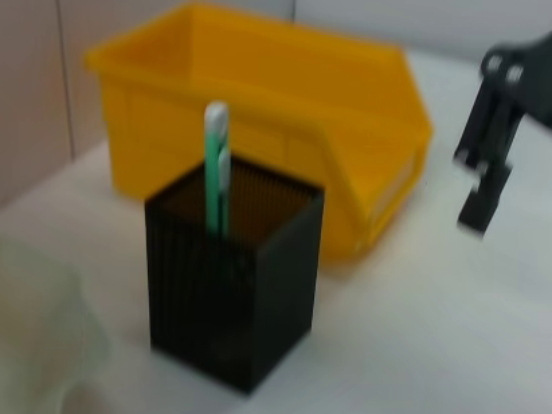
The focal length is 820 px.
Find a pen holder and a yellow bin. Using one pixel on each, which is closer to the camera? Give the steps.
Pen holder: at (230, 299), depth ≈ 42.6 cm
Yellow bin: at (325, 108), depth ≈ 64.0 cm
Compare the depths: 42.6 < 64.0
Closer to the camera: pen holder
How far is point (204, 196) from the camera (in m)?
0.474
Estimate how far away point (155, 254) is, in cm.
44.1
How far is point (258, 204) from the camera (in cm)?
47.8
